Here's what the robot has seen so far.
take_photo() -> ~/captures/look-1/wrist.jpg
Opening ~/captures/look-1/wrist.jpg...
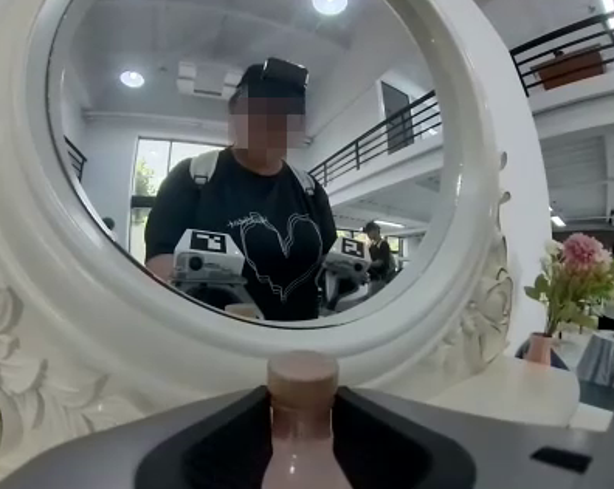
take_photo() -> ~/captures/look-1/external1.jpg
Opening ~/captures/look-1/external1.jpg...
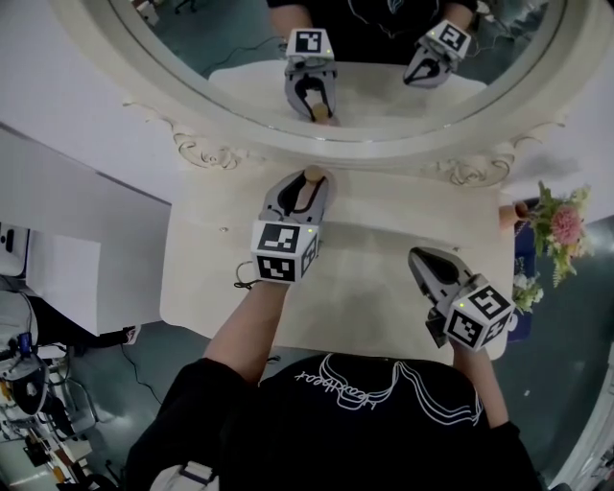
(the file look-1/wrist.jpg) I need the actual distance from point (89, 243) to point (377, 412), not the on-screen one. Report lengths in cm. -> 14.8
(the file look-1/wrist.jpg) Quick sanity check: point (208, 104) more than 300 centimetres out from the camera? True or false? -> True.
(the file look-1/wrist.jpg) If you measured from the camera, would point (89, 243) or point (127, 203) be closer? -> point (89, 243)
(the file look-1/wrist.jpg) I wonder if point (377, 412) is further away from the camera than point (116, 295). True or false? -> False.
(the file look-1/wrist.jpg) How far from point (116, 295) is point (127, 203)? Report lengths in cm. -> 648.8
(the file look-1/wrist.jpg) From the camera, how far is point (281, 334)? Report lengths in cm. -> 13.9
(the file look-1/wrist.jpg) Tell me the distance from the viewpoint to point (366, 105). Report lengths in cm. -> 488.1
